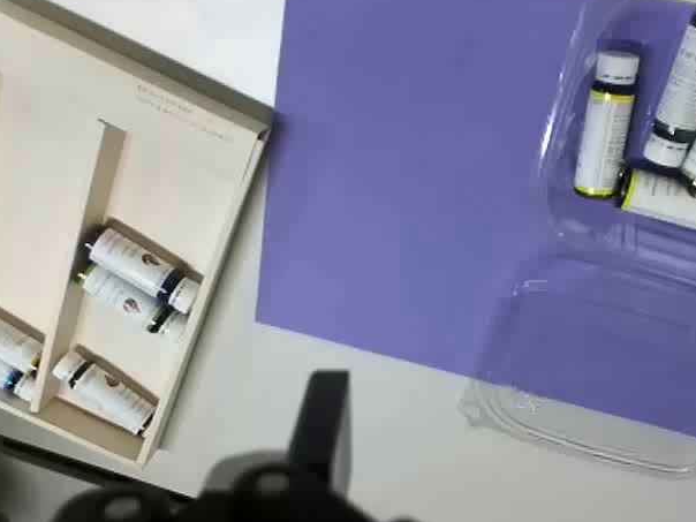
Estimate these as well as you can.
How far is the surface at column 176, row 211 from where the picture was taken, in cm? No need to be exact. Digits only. 57
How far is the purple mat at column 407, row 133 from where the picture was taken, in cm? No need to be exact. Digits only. 51
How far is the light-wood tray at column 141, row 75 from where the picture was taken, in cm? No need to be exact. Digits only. 52
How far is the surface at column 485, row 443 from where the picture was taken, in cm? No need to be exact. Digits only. 59
